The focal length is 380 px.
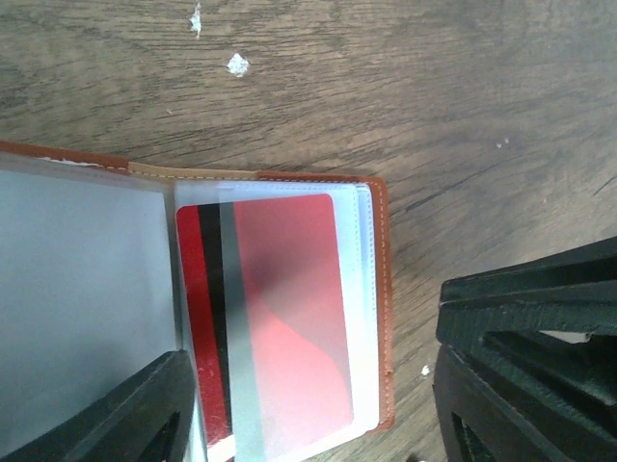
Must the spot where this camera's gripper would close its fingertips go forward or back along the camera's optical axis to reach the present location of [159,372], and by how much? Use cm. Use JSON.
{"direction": "back", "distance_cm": 1.7}

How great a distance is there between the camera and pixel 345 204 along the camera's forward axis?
138 millimetres

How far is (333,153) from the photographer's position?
14.8cm

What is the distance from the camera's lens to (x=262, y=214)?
0.398ft

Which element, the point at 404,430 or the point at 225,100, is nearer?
the point at 225,100

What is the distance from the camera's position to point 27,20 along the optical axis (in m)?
0.097

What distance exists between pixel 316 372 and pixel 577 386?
8.9cm

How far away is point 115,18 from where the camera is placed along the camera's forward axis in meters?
0.108

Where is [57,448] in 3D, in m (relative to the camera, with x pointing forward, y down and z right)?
(0.054, 0.031, -0.037)

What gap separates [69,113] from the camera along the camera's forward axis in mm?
102

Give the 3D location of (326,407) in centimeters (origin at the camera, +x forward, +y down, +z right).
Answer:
(13.4, 6.2, 0.5)

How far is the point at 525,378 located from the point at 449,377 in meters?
0.058

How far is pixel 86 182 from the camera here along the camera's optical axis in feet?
0.312

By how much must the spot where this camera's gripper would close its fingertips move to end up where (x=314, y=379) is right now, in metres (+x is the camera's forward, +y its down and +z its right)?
(0.036, 0.016, 0.000)

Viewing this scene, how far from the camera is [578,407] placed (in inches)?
4.64

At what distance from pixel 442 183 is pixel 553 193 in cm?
10.9

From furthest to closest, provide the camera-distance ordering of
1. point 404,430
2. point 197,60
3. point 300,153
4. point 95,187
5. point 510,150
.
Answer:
point 510,150
point 404,430
point 300,153
point 197,60
point 95,187

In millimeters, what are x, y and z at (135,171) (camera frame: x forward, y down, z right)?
(110, -18, -52)

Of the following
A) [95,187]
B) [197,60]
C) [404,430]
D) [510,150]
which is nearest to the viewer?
[95,187]

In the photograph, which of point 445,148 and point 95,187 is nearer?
point 95,187

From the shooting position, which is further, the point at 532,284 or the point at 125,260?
the point at 532,284

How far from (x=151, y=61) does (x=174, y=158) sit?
30mm

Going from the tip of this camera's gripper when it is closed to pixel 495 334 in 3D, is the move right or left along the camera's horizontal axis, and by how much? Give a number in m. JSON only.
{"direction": "right", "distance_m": 0.064}

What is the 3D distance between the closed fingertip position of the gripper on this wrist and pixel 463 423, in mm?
36

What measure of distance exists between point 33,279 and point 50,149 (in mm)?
35

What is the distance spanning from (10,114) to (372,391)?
0.477 feet

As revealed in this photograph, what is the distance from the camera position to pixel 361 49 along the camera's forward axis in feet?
0.512
